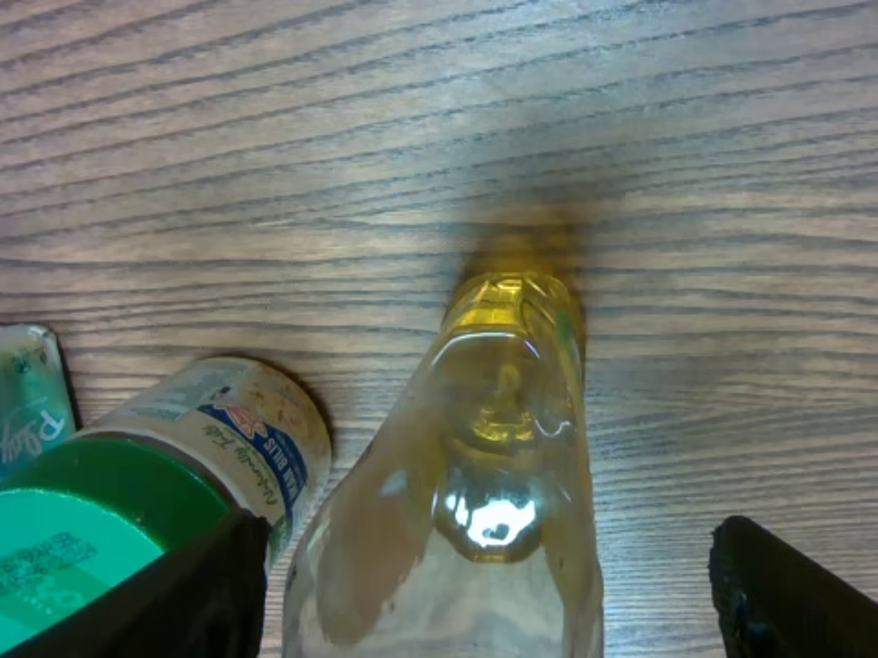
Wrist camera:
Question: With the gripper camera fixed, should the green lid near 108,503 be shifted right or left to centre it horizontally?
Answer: right

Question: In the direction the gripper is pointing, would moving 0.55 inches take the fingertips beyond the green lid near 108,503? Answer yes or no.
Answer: no

